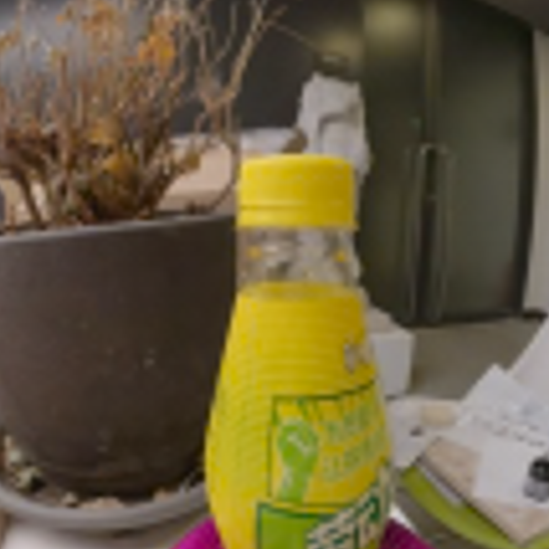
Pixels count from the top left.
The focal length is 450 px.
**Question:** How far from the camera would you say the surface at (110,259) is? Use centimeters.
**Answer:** Roughly 24.0 cm.

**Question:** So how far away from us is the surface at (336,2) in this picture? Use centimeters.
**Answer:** Looks like 242.5 cm.

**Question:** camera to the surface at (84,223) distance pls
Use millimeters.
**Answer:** Close to 285 mm.

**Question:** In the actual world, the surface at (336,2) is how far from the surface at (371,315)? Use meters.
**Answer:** It's about 1.956 m.

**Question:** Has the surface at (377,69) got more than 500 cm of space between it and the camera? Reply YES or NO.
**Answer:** NO.

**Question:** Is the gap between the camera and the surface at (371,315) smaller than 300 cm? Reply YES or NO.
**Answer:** YES.

